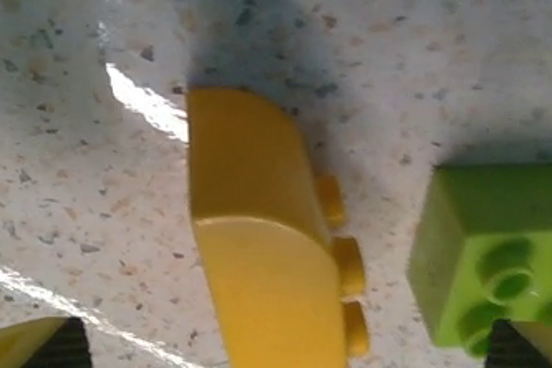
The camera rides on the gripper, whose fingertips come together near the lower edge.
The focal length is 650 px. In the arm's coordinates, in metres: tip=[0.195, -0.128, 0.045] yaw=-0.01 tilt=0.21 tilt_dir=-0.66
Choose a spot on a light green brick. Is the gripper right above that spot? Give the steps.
Light green brick: pixel (514, 252)
Spot straight below the gripper: (281, 323)
Offset right in the picture ≈ 0.043 m
Offset up in the picture ≈ -0.004 m
Picture right, in the arm's axes = (cos(yaw), sin(yaw)) = (cos(-0.01), sin(-0.01)) = (1.000, -0.010)
Picture up, in the arm's axes = (-sin(yaw), cos(yaw)) = (0.010, 1.000)
Move = offset right × picture right + offset up × picture up = 0.043 × (1.000, -0.010) + (-0.004) × (0.010, 1.000) = (0.043, -0.004) m
Target = tip + move = (0.195, -0.128) + (0.043, -0.004) = (0.238, -0.132) m
Distance to move = √(0.043² + (-0.004)²) = 0.043 m
Lined up (within 0.02 m)? 0.043 ≥ 0.02, so no
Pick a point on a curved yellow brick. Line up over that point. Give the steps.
Curved yellow brick: pixel (266, 267)
Spot straight below the gripper: (281, 323)
Offset right in the picture ≈ -0.002 m
Offset up in the picture ≈ 0.013 m
Picture right, in the arm's axes = (cos(yaw), sin(yaw)) = (cos(-0.01), sin(-0.01)) = (1.000, -0.010)
Picture up, in the arm's axes = (-sin(yaw), cos(yaw)) = (0.010, 1.000)
Move = offset right × picture right + offset up × picture up = -0.002 × (1.000, -0.010) + 0.013 × (0.010, 1.000) = (-0.002, 0.013) m
Target = tip + move = (0.195, -0.128) + (-0.002, 0.013) = (0.193, -0.115) m
Distance to move = √((-0.002)² + 0.013²) = 0.013 m
Lined up already (within 0.02 m)? 0.013 < 0.02, so yes
